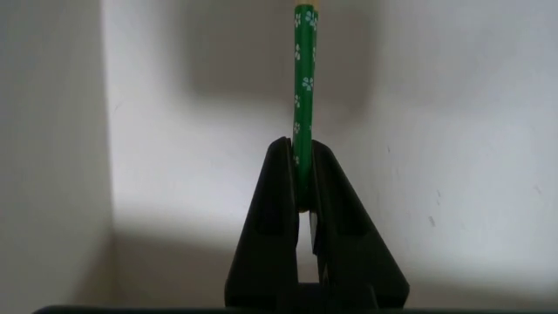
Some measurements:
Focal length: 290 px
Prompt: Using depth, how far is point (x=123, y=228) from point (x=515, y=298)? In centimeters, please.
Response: 27 cm

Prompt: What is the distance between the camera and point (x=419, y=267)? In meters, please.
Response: It's 0.19 m away.

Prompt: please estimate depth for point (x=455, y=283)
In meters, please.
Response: Approximately 0.20 m.

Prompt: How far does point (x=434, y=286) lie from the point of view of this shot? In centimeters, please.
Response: Depth: 19 cm.

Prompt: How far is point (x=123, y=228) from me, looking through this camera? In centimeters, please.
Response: It's 19 cm away.

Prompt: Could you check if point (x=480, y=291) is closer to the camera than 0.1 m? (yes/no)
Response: No.

